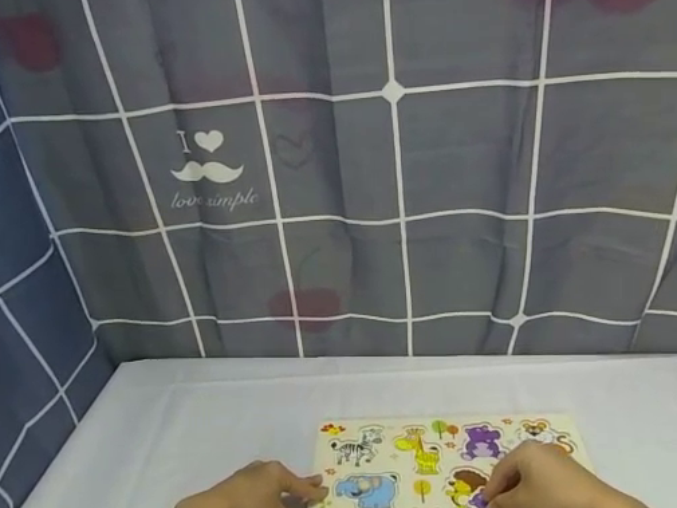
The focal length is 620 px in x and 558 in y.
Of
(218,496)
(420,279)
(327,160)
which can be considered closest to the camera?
(218,496)

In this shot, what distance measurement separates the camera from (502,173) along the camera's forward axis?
0.705 meters

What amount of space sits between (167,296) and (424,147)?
1.358 feet

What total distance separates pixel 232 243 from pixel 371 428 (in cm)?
30.9

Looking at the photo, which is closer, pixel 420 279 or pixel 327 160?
pixel 327 160

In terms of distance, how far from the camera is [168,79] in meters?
0.697

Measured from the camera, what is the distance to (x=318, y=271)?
2.661 feet

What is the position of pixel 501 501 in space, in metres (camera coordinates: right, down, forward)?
(0.150, 0.253, 0.559)

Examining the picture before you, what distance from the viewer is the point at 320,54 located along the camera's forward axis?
64.9 centimetres

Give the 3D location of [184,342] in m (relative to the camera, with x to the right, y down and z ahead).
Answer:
(-0.226, 0.145, 0.897)

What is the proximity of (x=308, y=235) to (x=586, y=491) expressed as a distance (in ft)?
1.477

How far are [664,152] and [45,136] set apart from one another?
695mm

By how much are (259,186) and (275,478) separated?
0.370m

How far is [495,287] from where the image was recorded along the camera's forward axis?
31.02 inches

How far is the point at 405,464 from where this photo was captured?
67.2cm

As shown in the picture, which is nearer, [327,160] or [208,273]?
[327,160]

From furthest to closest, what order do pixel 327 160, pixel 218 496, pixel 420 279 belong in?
pixel 420 279 → pixel 327 160 → pixel 218 496

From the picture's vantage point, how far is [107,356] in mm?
899

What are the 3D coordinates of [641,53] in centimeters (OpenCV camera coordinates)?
(29.6, -21.7, 62.6)

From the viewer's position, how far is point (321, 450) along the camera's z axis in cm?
70.5

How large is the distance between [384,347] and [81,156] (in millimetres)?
477

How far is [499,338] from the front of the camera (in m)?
0.836
